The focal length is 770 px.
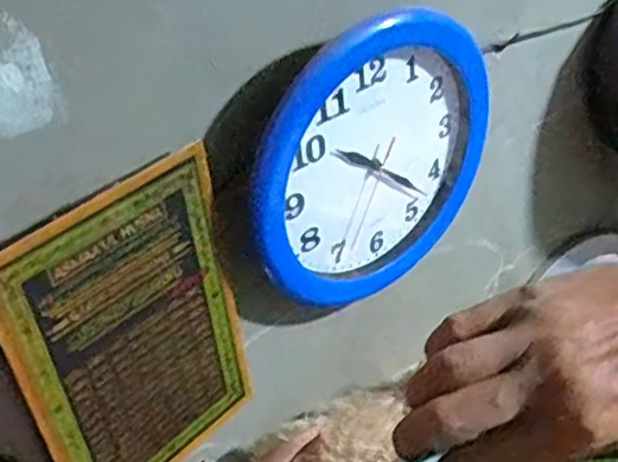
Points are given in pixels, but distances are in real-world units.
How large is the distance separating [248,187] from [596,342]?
409mm

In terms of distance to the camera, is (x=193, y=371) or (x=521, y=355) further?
(x=193, y=371)

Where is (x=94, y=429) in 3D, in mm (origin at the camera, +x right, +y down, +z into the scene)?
(-172, 159, 621)

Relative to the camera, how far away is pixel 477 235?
93.1 cm

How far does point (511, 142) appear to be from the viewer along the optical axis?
91.3cm

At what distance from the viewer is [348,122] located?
0.679m

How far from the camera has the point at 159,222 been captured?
0.602 metres

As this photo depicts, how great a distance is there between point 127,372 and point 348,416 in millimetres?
259

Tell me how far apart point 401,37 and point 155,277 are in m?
0.289

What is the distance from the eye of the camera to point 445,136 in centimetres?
77.3

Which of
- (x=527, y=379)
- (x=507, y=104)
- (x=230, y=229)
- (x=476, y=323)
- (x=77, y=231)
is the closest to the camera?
(x=527, y=379)

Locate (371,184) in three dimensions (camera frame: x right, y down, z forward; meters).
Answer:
(0.060, -0.045, 0.736)

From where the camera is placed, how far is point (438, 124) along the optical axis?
760 millimetres

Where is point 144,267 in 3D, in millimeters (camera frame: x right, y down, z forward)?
(-128, 28, 604)

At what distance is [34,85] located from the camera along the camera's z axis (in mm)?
529

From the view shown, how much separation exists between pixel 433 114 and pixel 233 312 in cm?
27.2

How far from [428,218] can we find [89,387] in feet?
1.276

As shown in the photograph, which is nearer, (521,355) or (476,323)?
(521,355)

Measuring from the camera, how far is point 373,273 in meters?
0.789

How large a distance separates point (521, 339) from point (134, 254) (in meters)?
0.378

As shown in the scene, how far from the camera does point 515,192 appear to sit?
945mm

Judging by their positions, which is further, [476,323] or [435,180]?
[435,180]

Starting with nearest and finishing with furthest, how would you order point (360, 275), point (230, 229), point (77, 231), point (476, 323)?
point (476, 323), point (77, 231), point (230, 229), point (360, 275)
